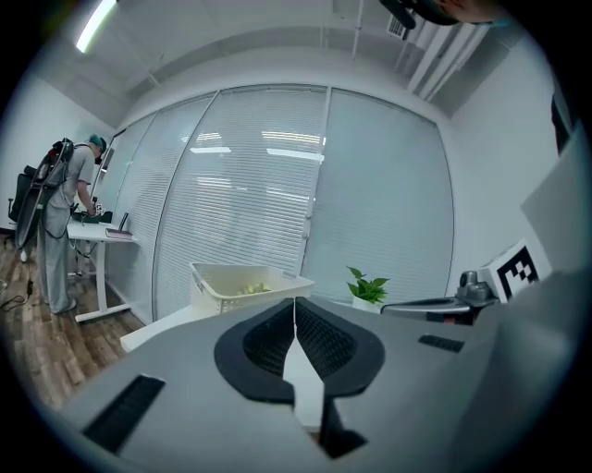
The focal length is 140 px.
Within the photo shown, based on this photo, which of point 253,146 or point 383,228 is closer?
point 383,228

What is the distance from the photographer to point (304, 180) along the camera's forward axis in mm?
786

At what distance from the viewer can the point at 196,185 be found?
32.92 inches

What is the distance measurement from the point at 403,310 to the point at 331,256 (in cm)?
63.0

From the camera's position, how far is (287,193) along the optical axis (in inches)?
30.86

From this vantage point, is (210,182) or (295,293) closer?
(295,293)

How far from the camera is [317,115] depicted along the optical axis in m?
0.84

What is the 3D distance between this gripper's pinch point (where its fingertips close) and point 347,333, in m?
0.06

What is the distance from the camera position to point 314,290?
72.1cm

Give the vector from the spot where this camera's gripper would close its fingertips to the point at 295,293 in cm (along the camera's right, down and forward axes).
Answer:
(-0.9, 12.3, 28.1)

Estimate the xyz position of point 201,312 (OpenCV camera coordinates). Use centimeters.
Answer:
(-23.5, 19.8, 28.1)

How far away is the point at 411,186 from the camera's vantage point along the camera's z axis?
0.75 metres

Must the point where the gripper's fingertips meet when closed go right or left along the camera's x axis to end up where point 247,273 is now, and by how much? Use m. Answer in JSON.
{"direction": "left", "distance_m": 0.201}

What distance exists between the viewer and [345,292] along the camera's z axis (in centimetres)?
71.3

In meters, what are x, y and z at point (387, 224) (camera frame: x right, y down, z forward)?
(0.539, -0.056, 0.739)

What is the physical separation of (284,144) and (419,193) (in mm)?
966

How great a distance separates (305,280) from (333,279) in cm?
28.6

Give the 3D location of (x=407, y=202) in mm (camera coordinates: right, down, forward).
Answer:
(712, -196, 742)

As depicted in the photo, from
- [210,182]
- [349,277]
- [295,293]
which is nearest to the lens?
[295,293]

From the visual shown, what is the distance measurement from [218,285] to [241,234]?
15.25 inches

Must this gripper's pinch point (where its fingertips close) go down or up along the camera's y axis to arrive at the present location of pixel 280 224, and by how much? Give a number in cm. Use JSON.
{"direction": "up", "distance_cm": 10.6}

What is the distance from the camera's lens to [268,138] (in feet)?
2.75

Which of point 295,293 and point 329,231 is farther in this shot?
point 329,231

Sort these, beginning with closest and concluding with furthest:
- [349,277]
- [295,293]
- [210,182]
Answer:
[295,293] → [349,277] → [210,182]

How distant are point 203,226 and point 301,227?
0.62 meters

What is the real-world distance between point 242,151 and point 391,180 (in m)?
1.00

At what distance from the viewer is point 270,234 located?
30.06 inches
